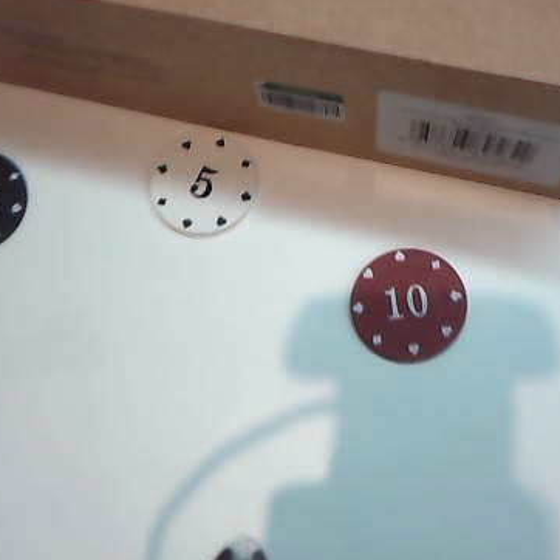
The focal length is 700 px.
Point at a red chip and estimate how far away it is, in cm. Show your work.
Location: (407, 303)
Edges: (348, 305), (467, 305)
Size in the image = 467 - 348 = 119 px
True size: about 4.0 cm
Distance from the camera = focal length * true size / size in the image = 700 * 4.0 / 119 = 23.5 cm
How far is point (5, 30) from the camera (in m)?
0.223
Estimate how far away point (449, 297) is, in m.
0.235
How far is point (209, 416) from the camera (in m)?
0.234
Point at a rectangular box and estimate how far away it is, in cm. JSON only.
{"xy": [314, 2], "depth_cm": 18.8}
